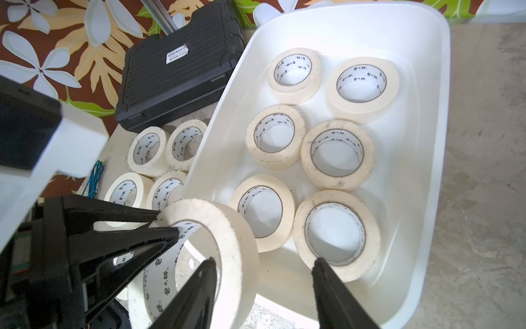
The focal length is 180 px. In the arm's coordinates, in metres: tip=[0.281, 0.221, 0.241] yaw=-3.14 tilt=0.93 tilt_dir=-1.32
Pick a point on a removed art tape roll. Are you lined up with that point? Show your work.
Removed art tape roll: pixel (260, 184)
Going straight down, the gripper lands at: (303, 260)
Error right in the picture ≈ -0.065 m
Error up in the picture ≈ 0.110 m
Picture right, in the arm's axes = (cos(yaw), sin(yaw)) = (cos(-3.14), sin(-3.14)) = (-1.000, -0.002)
Picture up, in the arm's axes = (-sin(yaw), cos(yaw)) = (0.002, -1.000)
Move = error right × picture right + error up × picture up = -0.065 × (-1.000, -0.002) + 0.110 × (0.002, -1.000) = (0.065, -0.110) m
Goal = tip + move = (0.281, 0.221) + (0.065, -0.110) = (0.346, 0.111) m
Length of the move = √(0.065² + (-0.110)²) = 0.128 m
Lined up (within 0.02 m)? 0.128 ≥ 0.02, so no
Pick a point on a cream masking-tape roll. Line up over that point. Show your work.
Cream masking-tape roll: pixel (294, 69)
Going straight down, the gripper lands at: (303, 260)
Error right in the picture ≈ 0.008 m, ignoring height (the point only appears left of the landing spot because of the viewpoint)
Error up in the picture ≈ 0.376 m
Picture right, in the arm's axes = (cos(yaw), sin(yaw)) = (cos(-3.14), sin(-3.14)) = (-1.000, -0.002)
Picture up, in the arm's axes = (-sin(yaw), cos(yaw)) = (0.002, -1.000)
Move = error right × picture right + error up × picture up = 0.008 × (-1.000, -0.002) + 0.376 × (0.002, -1.000) = (-0.007, -0.376) m
Goal = tip + move = (0.281, 0.221) + (-0.007, -0.376) = (0.274, -0.155) m
Length of the move = √((-0.007)² + (-0.376)²) = 0.376 m
Lined up already (within 0.02 m)? 0.376 ≥ 0.02, so no
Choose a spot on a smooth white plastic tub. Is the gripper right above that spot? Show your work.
Smooth white plastic tub: pixel (400, 32)
Going straight down, the gripper lands at: (303, 260)
Error right in the picture ≈ 0.198 m
Error up in the picture ≈ 0.337 m
Picture right, in the arm's axes = (cos(yaw), sin(yaw)) = (cos(-3.14), sin(-3.14)) = (-1.000, -0.002)
Picture up, in the arm's axes = (-sin(yaw), cos(yaw)) = (0.002, -1.000)
Move = error right × picture right + error up × picture up = 0.198 × (-1.000, -0.002) + 0.337 × (0.002, -1.000) = (-0.197, -0.337) m
Goal = tip + move = (0.281, 0.221) + (-0.197, -0.337) = (0.084, -0.116) m
Length of the move = √((-0.197)² + (-0.337)²) = 0.390 m
Lined up (within 0.02 m)? 0.390 ≥ 0.02, so no
